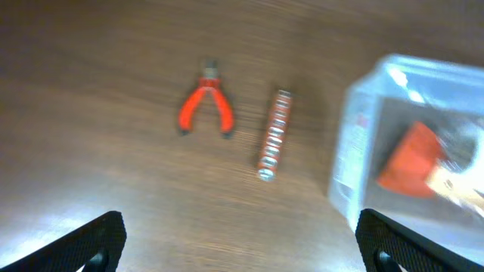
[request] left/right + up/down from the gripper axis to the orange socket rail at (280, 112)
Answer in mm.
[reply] Right: 49 millimetres, down: 43 millimetres.
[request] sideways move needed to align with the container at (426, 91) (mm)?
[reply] Right: 221 millimetres.
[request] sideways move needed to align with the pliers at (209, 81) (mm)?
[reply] Left: 46 millimetres.
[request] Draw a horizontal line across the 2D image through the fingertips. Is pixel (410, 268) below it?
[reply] Yes.
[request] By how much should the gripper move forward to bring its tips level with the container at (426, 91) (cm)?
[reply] 21.9 centimetres.
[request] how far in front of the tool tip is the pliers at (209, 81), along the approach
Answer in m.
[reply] 0.259 metres.
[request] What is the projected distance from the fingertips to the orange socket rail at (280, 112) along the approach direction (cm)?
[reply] 23.9 centimetres.
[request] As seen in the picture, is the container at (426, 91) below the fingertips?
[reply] No.
